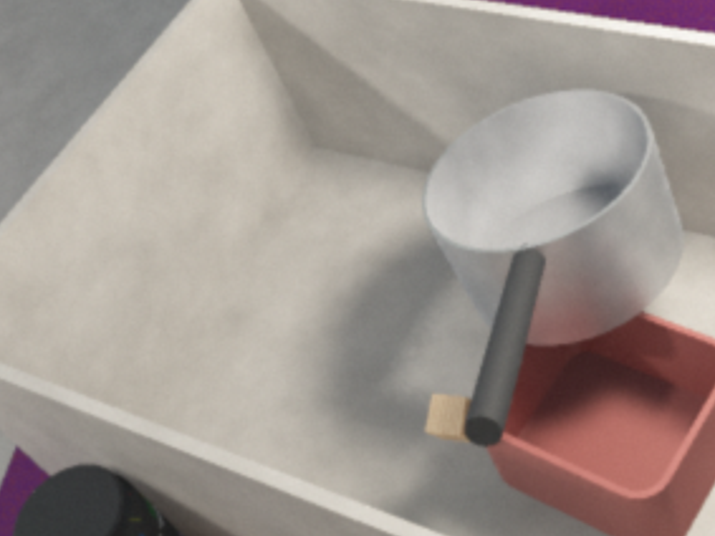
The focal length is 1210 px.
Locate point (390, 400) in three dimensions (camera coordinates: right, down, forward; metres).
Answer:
(0.027, 0.106, 0.974)

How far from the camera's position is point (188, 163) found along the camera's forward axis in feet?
3.44

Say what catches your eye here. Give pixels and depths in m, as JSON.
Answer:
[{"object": "bin", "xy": [625, 428], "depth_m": 0.883}, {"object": "pot", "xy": [541, 195], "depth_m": 0.950}]

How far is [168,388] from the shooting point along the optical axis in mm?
1060

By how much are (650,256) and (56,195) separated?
0.45 meters

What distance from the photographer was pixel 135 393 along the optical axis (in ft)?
3.49

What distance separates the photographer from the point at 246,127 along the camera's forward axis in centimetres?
109.9

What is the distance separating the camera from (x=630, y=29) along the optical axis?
82.8 centimetres

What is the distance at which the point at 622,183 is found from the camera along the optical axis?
0.92m

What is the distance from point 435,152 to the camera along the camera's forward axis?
1.08 meters

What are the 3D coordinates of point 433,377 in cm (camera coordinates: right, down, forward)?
(6.1, 8.8, 97.3)

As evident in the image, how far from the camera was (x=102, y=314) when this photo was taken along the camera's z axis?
101.0cm
